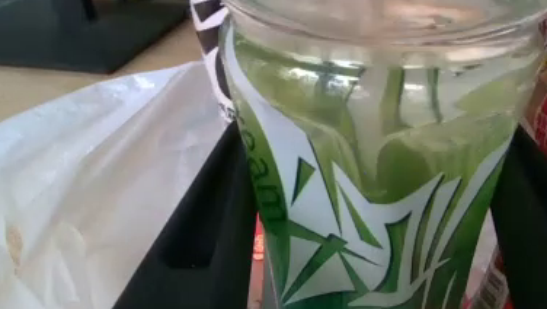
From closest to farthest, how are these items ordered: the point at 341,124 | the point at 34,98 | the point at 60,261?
1. the point at 341,124
2. the point at 60,261
3. the point at 34,98

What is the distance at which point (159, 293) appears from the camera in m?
0.08

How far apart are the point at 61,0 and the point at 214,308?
56.8 centimetres

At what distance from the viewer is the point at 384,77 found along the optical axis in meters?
0.07

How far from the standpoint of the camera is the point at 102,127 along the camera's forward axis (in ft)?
0.75

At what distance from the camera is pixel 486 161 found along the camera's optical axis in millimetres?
87

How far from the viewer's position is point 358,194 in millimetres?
85

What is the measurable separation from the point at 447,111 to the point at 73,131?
184 mm

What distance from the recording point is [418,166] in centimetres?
8.2

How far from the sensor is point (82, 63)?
47.1 centimetres

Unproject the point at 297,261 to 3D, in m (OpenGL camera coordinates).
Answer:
(0.006, -0.022, -0.101)

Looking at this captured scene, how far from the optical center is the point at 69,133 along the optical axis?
0.724ft

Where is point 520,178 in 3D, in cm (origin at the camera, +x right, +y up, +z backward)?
(5.1, -0.5, -9.3)

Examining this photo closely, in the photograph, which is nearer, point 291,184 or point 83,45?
point 291,184

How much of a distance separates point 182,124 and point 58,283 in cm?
8.8

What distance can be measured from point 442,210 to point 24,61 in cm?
48.8

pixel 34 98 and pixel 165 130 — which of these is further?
pixel 34 98

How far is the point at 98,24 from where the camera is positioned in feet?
1.83

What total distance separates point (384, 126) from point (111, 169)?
180 mm

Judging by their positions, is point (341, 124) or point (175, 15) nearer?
point (341, 124)

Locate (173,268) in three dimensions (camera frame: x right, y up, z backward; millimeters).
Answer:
(-16, -19, -82)

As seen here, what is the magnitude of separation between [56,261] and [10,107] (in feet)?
0.80

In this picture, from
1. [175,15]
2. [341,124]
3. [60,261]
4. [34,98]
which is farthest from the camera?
[175,15]
